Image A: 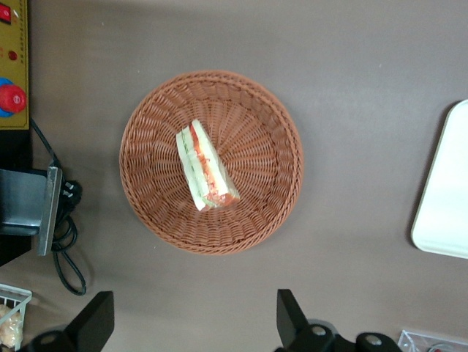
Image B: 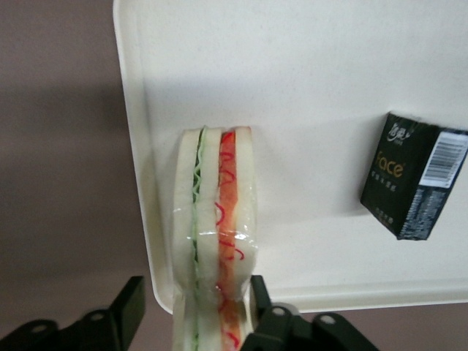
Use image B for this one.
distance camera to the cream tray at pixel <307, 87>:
8 inches
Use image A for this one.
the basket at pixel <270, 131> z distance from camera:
19 inches
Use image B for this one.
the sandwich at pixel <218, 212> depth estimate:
6 inches
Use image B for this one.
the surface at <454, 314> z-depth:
11 inches
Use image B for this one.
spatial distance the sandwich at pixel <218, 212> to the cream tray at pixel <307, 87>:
4 inches
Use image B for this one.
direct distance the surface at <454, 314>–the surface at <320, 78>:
11 inches
